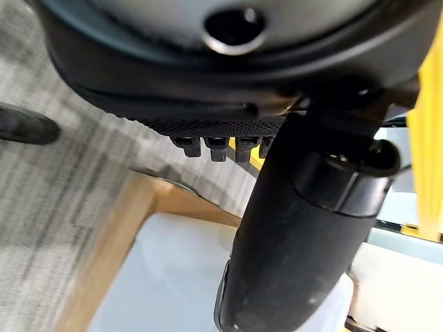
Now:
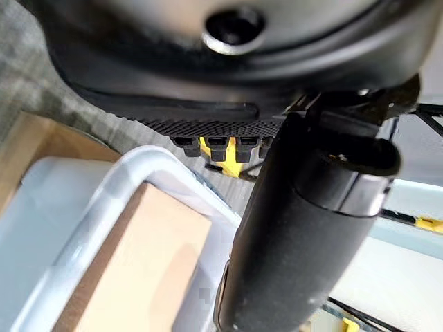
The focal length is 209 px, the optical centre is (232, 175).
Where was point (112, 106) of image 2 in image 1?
on the gripper
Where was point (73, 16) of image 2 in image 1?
on the gripper
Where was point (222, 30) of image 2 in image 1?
on the gripper
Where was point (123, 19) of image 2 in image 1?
on the gripper
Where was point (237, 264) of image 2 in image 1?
on the gripper
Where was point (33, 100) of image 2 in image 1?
[138, 159]
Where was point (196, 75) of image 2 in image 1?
on the gripper
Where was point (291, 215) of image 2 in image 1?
on the gripper
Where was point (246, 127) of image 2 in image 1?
on the gripper
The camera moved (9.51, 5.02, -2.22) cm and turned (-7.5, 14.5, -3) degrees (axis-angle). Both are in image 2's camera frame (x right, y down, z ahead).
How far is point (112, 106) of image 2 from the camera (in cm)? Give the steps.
In image 1: it moves with the camera, so can't triangulate
Estimated depth ≈ 6.0 cm
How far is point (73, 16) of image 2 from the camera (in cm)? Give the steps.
In image 1: it moves with the camera, so can't triangulate
Estimated depth ≈ 4.0 cm
